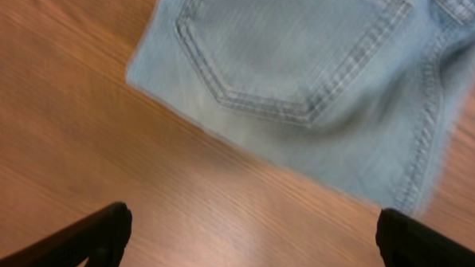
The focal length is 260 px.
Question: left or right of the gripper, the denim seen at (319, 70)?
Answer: Right

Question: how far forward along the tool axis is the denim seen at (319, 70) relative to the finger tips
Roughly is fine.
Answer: Roughly 6 in

